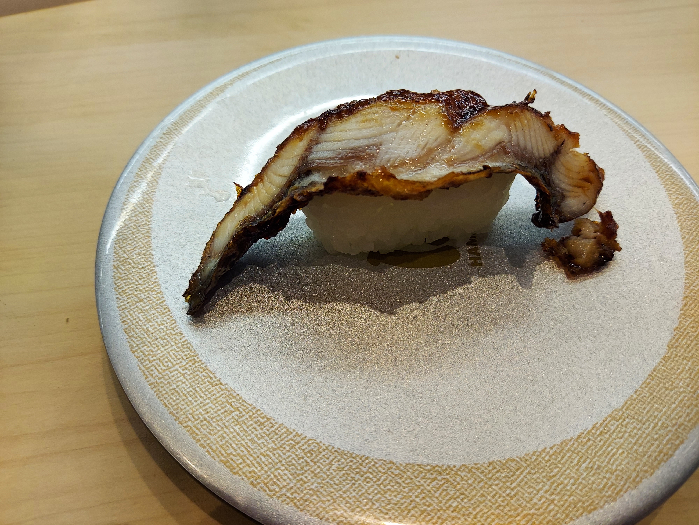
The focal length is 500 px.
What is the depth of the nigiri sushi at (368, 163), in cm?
10.9
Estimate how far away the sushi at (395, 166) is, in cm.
10.9
